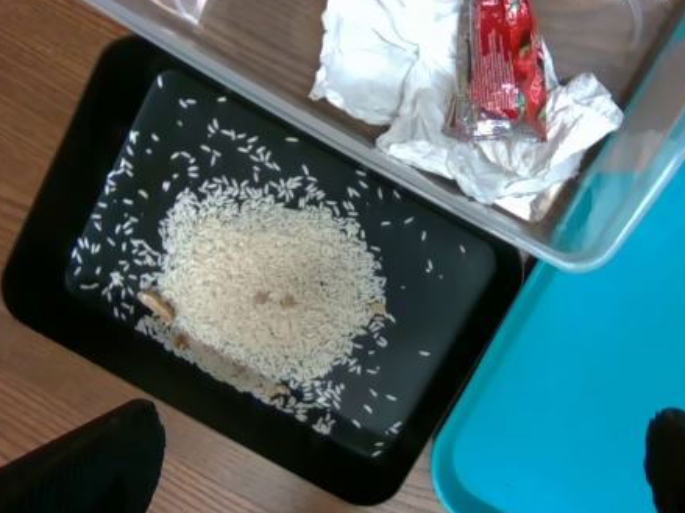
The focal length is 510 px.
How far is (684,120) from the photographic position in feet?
0.634

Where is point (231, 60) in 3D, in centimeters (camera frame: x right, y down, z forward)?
(-6.7, -12.0, 31.8)

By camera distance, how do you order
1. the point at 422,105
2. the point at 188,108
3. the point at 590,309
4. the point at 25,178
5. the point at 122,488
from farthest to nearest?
the point at 25,178, the point at 188,108, the point at 590,309, the point at 422,105, the point at 122,488

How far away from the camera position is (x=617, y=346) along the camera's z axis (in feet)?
0.994

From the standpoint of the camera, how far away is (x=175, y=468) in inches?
14.63

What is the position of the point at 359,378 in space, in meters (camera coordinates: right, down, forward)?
(0.012, 0.080, 0.337)

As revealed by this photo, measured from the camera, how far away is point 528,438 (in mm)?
321

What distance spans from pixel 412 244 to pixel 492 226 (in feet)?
0.262

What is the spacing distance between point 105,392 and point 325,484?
16.7cm

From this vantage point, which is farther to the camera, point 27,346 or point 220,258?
point 27,346

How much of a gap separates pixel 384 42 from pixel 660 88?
0.501 feet

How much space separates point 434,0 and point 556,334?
0.212 meters

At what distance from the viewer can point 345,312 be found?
1.085 feet

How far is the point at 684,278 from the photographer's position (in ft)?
0.953

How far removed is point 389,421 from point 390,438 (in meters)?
0.012

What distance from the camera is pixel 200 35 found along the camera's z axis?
320mm

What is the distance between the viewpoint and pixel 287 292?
335mm

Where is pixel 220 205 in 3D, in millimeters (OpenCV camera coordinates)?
(-76, -33, 335)

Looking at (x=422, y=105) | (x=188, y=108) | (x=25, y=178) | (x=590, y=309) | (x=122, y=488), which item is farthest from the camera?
(x=25, y=178)

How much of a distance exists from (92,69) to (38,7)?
0.169 ft

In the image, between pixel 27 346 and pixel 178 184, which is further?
pixel 27 346

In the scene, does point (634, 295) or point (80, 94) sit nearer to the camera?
point (634, 295)

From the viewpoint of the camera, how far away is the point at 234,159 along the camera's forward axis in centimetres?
33.0
